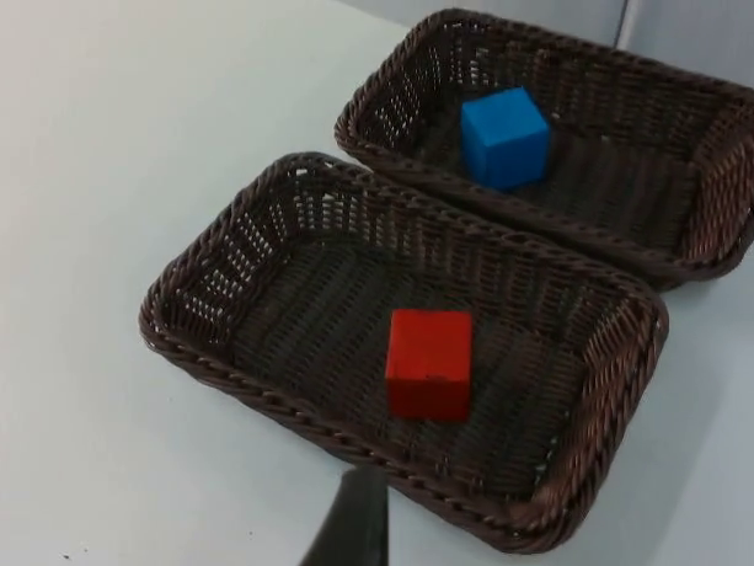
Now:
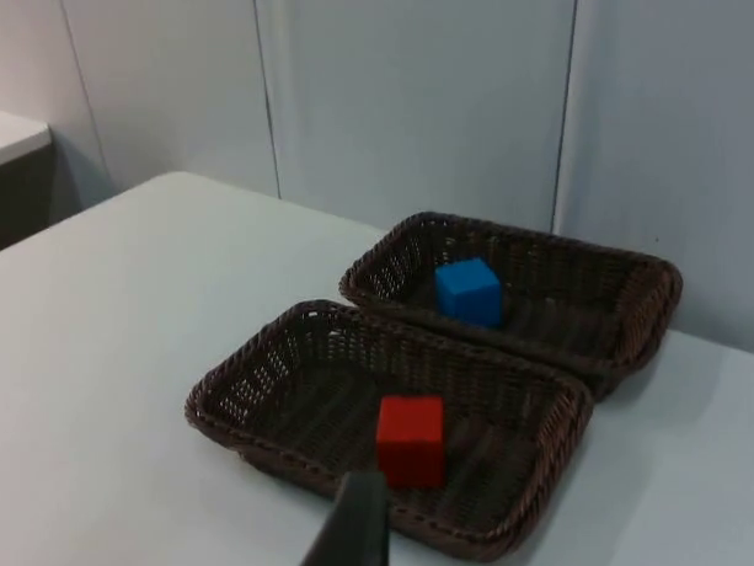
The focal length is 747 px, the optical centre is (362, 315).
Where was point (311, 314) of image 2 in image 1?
[300, 172]
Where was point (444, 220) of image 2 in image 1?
[475, 22]
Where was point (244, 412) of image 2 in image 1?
[217, 312]
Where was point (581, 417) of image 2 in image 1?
[652, 346]
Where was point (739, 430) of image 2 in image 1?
out of view
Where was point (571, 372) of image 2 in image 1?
[638, 271]
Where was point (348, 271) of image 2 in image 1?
[347, 108]
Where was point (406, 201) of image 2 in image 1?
out of view
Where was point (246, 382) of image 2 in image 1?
[218, 272]
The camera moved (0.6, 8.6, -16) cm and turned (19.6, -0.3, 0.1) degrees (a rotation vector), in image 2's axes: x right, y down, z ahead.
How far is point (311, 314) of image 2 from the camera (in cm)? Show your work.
Match in image 1: (300, 172)
Lens distortion: small
With the camera's turn undone = (300, 172) rotated by (-19.6, 0.3, -0.1) degrees = (304, 430)
Disparity in y = 430 - 314 = 116 px
Pixels from centre = 430 - 315 = 115 px
Depth = (focal length × move down - pixels from centre × move ahead) / disparity = (747 × 8.6 - 115 × (-16)) / 116 = (6424.2 - (-1840)) / 116 = 8264.2 / 116 = 71.2 cm
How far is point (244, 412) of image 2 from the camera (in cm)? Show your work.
Match in image 1: (217, 312)
Lens distortion: small
With the camera's turn undone = (217, 312) rotated by (-19.6, 0.3, -0.1) degrees = (213, 578)
Disparity in y = 578 - 412 = 166 px
Pixels from centre = 578 - 315 = 263 px
Depth = (focal length × move down - pixels from centre × move ahead) / disparity = (747 × 8.6 - 263 × (-16)) / 166 = (6424.2 - (-4208)) / 166 = 10632.2 / 166 = 64.0 cm
